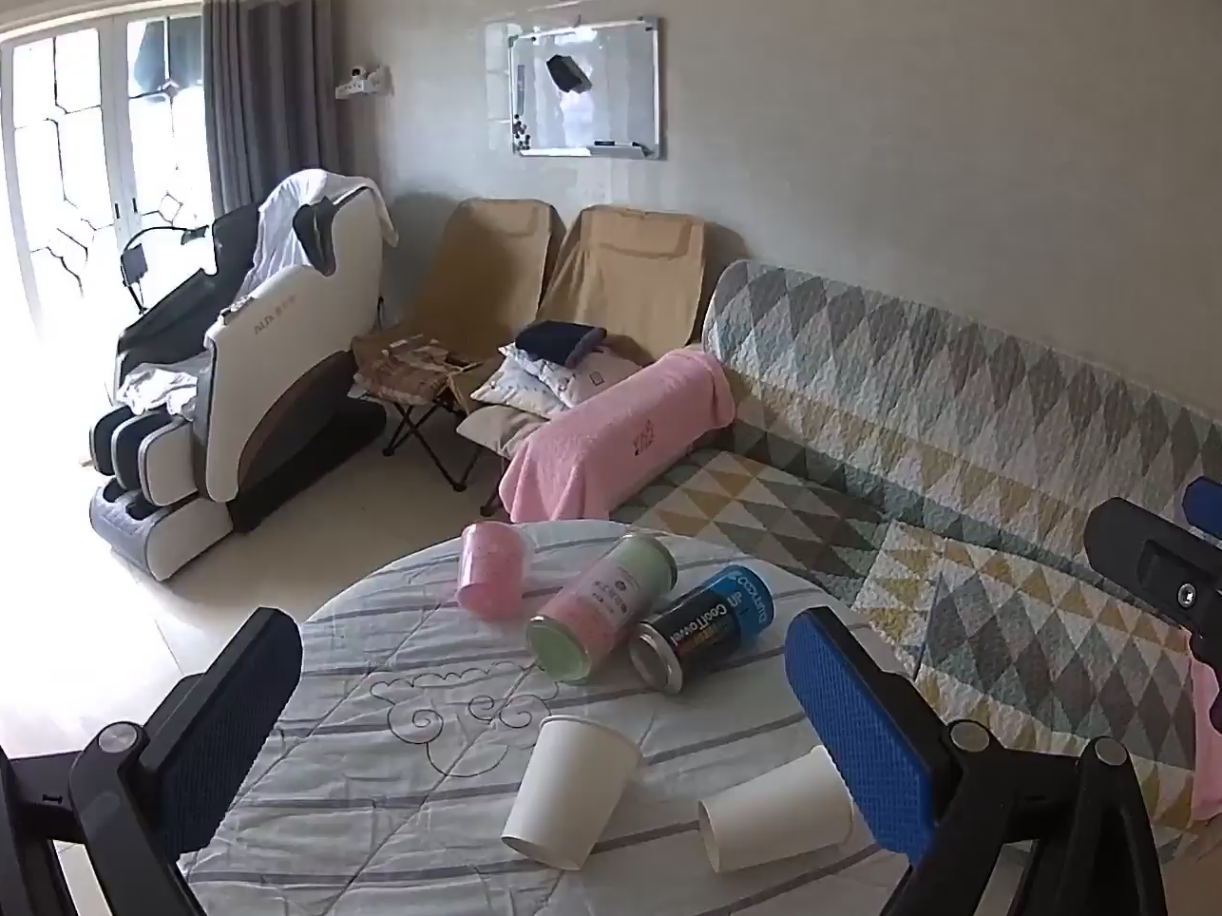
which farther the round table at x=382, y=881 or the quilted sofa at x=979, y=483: The quilted sofa
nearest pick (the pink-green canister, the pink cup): The pink-green canister
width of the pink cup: 5.6 cm
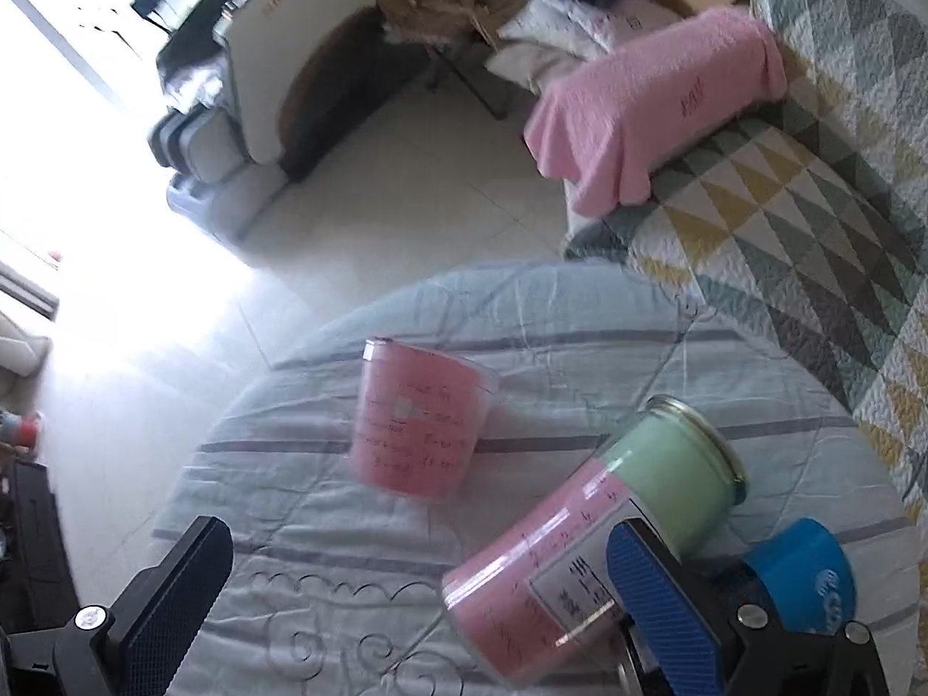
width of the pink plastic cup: 6.0 cm
